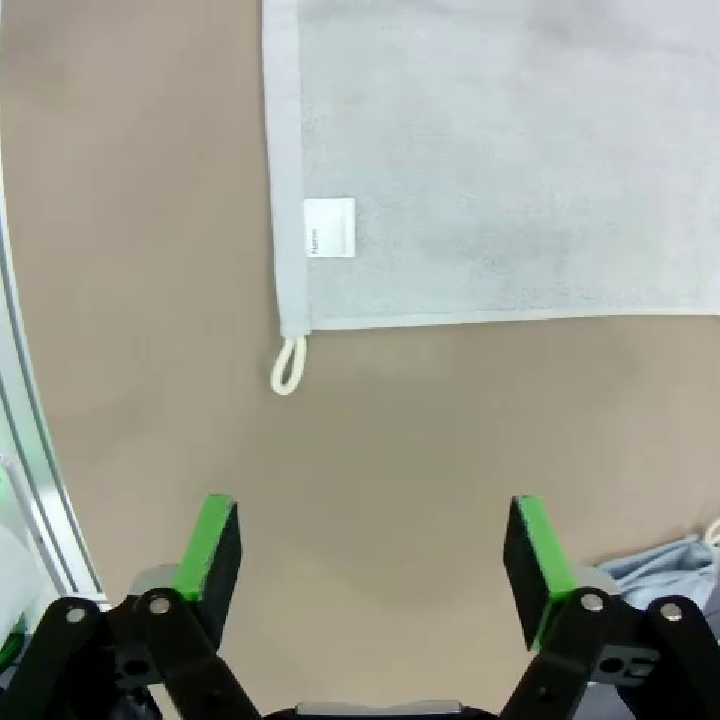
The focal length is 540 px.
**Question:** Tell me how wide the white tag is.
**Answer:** 2.6 centimeters

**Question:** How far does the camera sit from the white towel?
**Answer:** 28.6 centimeters

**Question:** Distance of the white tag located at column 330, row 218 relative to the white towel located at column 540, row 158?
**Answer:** 12.7 centimeters

